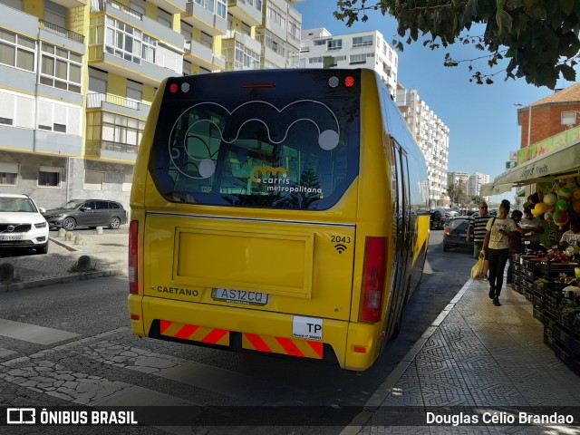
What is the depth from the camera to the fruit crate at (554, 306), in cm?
587.9
